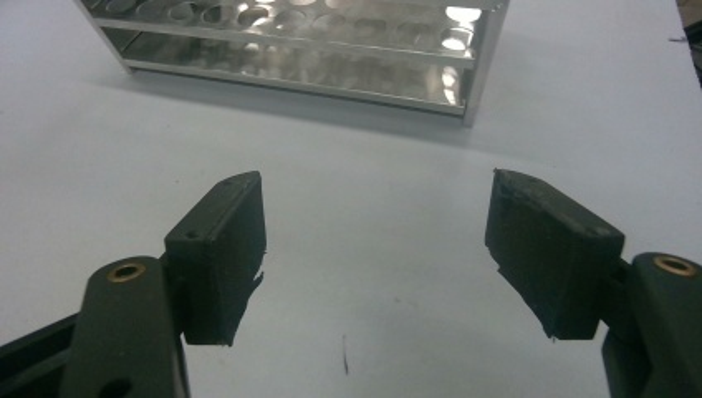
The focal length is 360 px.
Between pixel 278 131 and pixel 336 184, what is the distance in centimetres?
5.4

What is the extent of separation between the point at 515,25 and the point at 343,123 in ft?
0.486

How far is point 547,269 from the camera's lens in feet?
0.261

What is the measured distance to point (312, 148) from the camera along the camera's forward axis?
0.674 feet

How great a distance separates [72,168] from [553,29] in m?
0.323

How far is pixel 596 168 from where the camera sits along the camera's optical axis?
0.182 metres

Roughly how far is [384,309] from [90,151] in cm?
20.1

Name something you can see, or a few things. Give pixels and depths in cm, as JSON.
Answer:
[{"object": "metal rack", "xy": [305, 40], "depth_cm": 18.8}]

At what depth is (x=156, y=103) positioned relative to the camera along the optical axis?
238 mm

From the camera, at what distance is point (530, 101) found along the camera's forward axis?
211 millimetres

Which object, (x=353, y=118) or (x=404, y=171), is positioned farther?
(x=353, y=118)

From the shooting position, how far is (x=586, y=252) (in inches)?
2.77

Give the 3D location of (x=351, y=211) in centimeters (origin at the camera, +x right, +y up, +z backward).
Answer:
(0.1, -0.6, -18.1)

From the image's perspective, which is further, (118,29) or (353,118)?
(118,29)

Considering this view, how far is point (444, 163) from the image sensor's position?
192 mm

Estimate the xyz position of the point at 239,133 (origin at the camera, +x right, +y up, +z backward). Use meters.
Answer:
(-0.067, 0.039, -0.217)

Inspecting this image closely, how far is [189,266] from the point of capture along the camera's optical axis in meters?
0.070

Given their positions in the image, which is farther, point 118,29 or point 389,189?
point 118,29
